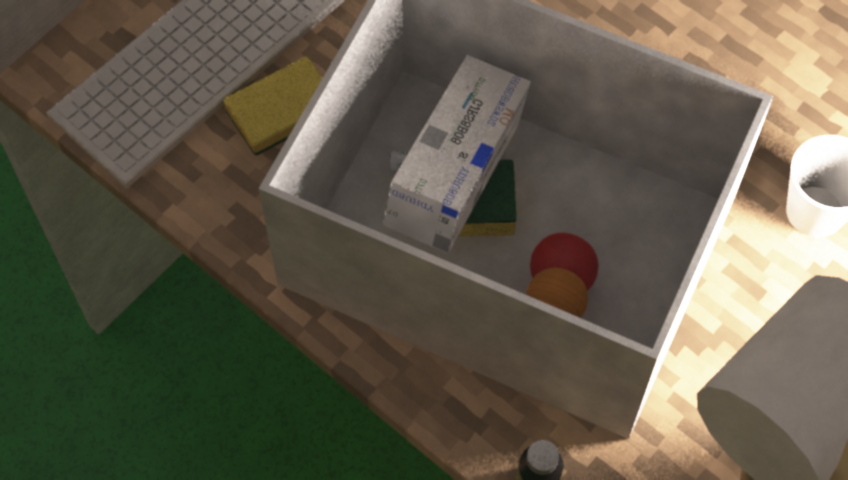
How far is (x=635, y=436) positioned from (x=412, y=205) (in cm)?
32.7

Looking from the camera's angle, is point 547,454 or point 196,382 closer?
point 547,454

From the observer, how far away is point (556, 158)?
5.821 ft

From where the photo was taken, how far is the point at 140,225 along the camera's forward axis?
7.702 ft

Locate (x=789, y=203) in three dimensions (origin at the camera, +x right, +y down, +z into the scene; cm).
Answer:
(38.7, -3.9, 171.7)

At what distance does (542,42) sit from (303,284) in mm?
349

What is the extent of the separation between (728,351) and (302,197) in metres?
0.468

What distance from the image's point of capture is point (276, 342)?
246.3 cm

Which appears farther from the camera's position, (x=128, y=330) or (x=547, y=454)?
(x=128, y=330)

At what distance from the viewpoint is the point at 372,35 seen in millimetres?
1642

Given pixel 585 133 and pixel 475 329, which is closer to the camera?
pixel 475 329

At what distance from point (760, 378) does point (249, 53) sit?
2.965 feet

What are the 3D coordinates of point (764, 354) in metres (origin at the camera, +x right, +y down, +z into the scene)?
(0.228, 0.077, 1.085)

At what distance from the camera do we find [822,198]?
1752 mm

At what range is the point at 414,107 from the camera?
1802mm

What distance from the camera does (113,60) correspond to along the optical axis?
181.5 centimetres

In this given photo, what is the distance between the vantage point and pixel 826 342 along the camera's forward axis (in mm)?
1077
